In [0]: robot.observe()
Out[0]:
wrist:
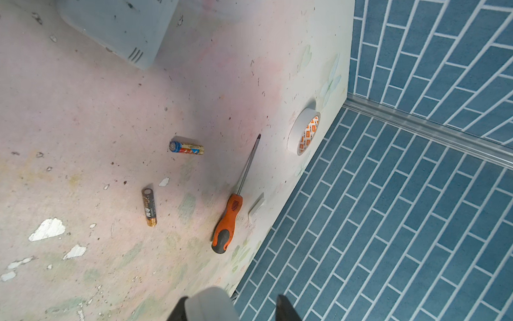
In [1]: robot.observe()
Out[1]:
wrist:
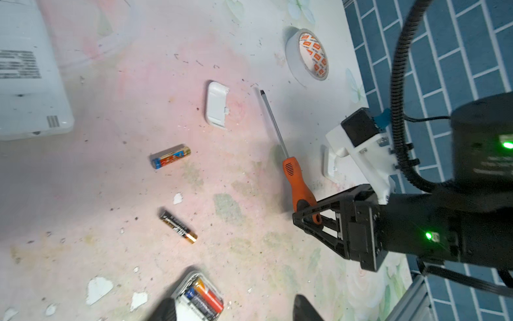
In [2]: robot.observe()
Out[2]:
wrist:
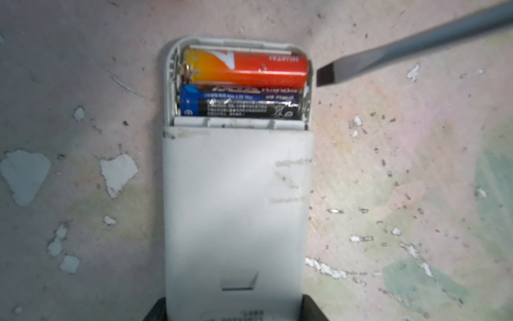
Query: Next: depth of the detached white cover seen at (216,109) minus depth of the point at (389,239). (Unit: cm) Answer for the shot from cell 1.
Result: 6.7 cm
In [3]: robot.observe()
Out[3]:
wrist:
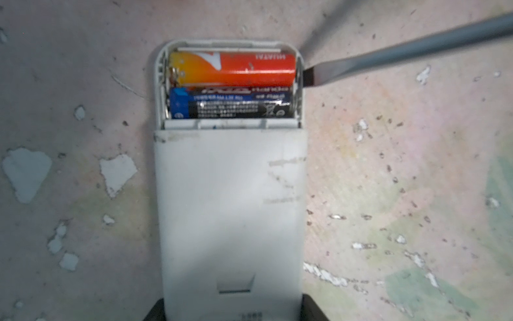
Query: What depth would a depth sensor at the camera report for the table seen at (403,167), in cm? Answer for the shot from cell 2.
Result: 10.6 cm
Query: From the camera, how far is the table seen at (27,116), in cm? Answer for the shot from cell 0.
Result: 11.3 cm
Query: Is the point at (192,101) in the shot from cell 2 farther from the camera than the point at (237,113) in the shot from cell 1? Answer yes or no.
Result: no
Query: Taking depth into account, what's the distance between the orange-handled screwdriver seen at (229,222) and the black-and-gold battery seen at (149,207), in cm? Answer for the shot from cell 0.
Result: 17.4 cm
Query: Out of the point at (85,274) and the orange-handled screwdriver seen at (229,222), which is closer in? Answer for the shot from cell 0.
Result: the point at (85,274)
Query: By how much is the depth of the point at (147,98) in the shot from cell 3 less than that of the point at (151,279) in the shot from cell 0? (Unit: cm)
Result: 19.7 cm
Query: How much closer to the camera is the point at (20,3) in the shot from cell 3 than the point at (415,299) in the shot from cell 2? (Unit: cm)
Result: 3.7 cm
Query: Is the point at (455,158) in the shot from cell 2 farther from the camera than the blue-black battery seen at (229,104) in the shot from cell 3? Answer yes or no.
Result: yes
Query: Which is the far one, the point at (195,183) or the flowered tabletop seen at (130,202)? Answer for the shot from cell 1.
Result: the point at (195,183)
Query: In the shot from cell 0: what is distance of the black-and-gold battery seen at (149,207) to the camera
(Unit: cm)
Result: 20.7 cm
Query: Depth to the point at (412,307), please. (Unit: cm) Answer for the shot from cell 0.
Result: 60.8 cm
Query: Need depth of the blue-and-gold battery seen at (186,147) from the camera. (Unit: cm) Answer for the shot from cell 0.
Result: 21.8 cm
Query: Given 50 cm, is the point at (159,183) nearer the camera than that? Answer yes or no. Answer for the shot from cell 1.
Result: yes
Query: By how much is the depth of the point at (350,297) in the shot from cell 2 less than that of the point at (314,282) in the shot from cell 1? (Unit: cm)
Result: 23.4 cm
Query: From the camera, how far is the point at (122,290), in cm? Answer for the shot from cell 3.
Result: 8.5 cm
